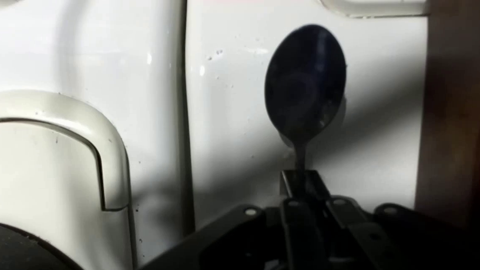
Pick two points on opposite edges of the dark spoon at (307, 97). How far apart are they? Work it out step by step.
Real span ≈ 4.0 cm
Edge pixels: (266, 74), (336, 113)
Span in the image = √((336 − 266)² + (113 − 74)²) = 80 px
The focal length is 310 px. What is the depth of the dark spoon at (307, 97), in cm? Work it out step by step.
Depth = focal length × real span ÷ span in the image = 310 × 4.0 ÷ 80 = 15.5 cm
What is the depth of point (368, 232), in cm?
10.0
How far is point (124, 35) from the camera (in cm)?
17.4
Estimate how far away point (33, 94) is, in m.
0.173
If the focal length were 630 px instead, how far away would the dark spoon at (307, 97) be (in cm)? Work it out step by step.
Depth = focal length × real span ÷ span in the image = 630 × 4.0 ÷ 80 = 31.5 cm
